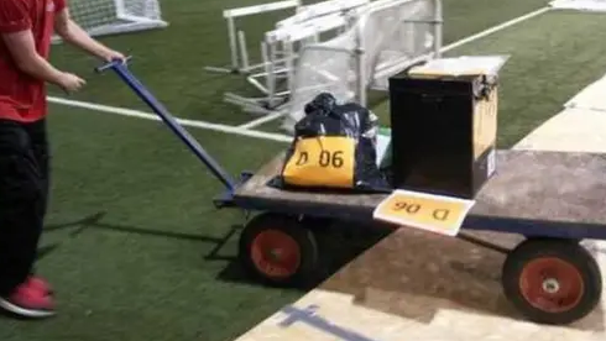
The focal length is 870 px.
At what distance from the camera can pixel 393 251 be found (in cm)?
331

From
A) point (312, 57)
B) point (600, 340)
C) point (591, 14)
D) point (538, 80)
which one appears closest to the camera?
point (600, 340)

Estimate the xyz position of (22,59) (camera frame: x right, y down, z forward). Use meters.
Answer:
(-0.89, -0.35, 2.75)

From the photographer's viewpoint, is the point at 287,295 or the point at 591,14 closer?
the point at 287,295

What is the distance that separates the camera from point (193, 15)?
34.4ft

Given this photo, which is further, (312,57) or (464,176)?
(312,57)

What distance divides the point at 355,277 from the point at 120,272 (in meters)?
0.89

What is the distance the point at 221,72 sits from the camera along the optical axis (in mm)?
6787

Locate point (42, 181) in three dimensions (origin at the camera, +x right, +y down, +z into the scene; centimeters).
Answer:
(-90, 4, 299)

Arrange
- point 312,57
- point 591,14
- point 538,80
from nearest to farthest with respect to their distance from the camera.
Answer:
point 312,57, point 538,80, point 591,14

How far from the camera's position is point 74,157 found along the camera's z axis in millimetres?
4759

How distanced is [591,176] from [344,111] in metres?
0.89

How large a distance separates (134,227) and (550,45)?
4.80m

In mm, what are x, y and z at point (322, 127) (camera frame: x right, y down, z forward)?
(67, -150, 3057)

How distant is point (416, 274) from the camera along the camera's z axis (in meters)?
3.13

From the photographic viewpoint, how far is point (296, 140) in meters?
3.13

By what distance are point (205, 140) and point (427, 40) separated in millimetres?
1800

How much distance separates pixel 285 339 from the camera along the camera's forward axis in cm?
274

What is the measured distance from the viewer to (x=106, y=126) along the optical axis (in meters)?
5.33

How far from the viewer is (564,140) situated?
4.66 metres

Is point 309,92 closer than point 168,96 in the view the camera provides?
Yes

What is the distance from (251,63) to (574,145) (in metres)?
3.39

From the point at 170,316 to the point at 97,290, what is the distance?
1.23 ft
